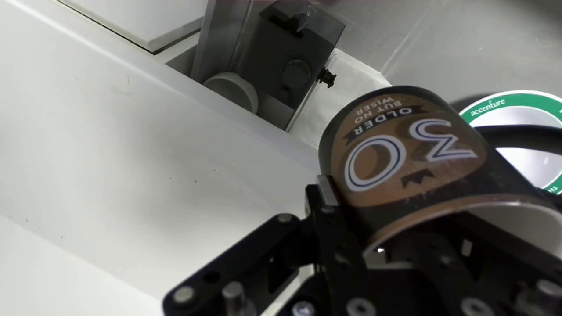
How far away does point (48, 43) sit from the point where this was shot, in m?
Roughly 0.336 m from the viewpoint.

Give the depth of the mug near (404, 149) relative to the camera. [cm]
Somewhere near 12.6 cm.

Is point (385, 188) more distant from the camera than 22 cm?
No

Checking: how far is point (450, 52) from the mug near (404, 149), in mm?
I'd say 347 mm.

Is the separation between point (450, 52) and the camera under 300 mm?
No

